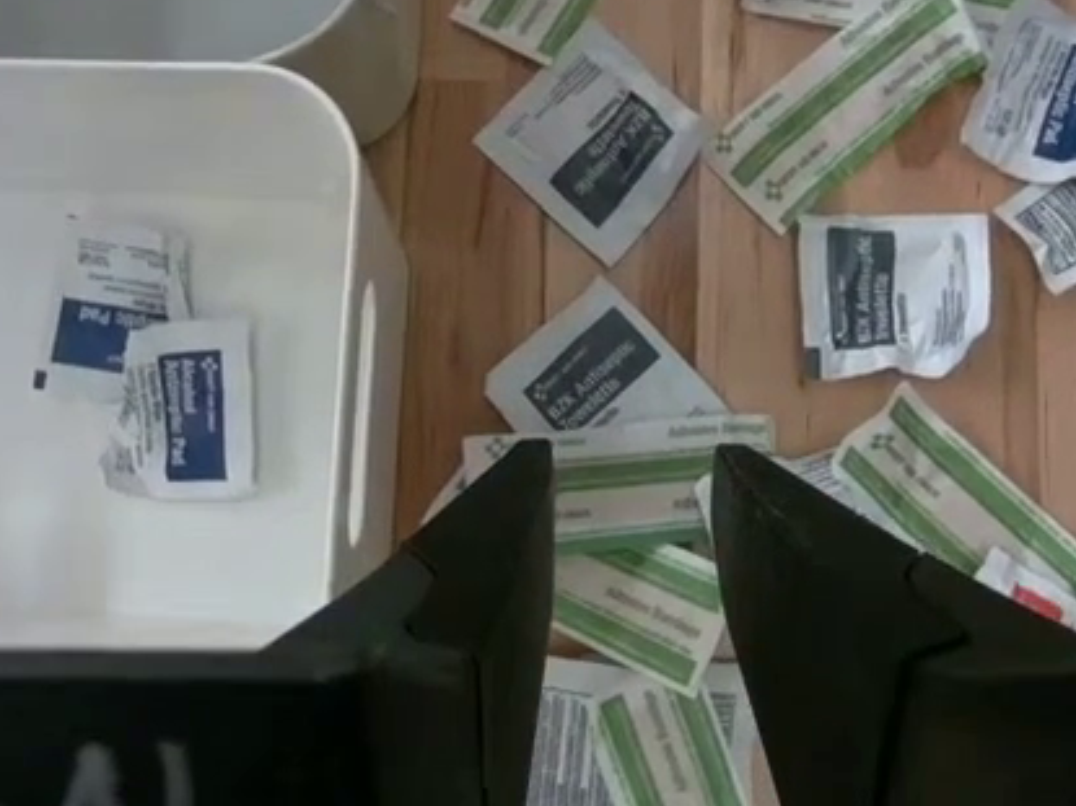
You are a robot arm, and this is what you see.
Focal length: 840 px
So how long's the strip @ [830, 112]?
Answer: 3.2 in
